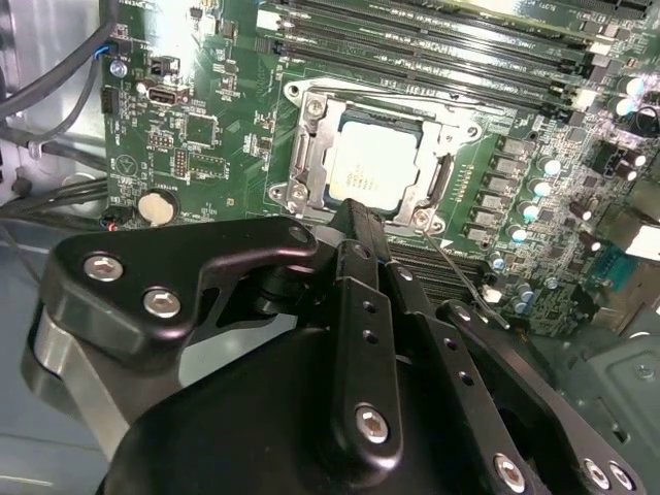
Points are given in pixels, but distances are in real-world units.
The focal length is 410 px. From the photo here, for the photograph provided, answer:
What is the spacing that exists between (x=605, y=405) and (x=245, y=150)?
0.230 meters

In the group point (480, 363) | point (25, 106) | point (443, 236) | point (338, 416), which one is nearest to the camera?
point (338, 416)

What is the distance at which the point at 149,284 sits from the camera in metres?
0.072

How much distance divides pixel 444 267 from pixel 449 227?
0.087 feet

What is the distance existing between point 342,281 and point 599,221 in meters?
0.206

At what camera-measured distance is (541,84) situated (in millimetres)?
199

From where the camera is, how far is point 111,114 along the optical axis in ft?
0.710

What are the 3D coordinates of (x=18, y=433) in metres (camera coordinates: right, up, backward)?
(-0.112, -0.068, -0.146)

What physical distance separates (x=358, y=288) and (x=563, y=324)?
235 millimetres

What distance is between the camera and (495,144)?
21.7cm

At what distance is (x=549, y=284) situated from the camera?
25.6 cm

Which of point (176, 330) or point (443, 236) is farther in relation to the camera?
point (443, 236)

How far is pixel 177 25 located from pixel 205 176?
0.251ft

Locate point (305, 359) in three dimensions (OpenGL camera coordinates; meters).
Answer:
(-0.004, -0.022, -0.080)

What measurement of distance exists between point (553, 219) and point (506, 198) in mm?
33

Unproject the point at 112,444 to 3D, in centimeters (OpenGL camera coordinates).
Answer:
(-3.4, -3.1, -6.3)

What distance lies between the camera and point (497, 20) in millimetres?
188

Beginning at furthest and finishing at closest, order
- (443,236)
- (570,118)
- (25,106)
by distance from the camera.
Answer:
(443,236) > (570,118) > (25,106)

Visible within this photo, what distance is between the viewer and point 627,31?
7.49 inches

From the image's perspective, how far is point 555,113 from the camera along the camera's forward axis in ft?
0.659

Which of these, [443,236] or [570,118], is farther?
[443,236]

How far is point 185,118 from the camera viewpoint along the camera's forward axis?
0.710 ft

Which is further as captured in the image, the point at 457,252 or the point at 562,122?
the point at 457,252
